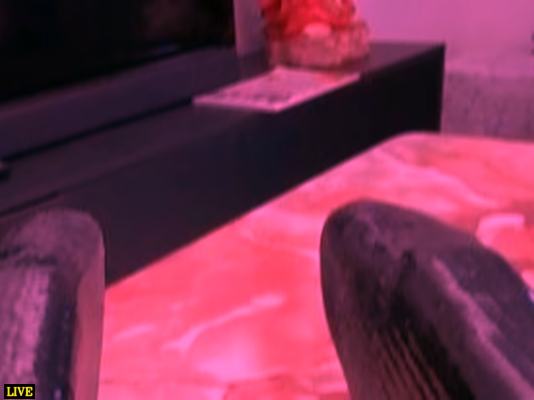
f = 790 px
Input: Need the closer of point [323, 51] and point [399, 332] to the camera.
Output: point [399, 332]
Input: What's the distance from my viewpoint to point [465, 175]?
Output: 58.7 cm
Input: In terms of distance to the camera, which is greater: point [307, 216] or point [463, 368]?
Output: point [307, 216]
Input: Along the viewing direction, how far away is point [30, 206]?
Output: 105.3 cm
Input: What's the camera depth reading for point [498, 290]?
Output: 7.3 cm
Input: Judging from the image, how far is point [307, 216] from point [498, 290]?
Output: 46.0 cm
